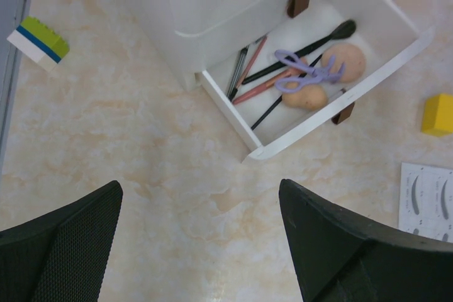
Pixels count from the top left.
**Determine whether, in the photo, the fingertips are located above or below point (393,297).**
Above.

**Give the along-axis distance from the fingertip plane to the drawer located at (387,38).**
0.262 metres.

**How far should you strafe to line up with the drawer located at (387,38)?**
Right: 0.247 metres.

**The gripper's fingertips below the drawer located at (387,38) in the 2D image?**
Yes.

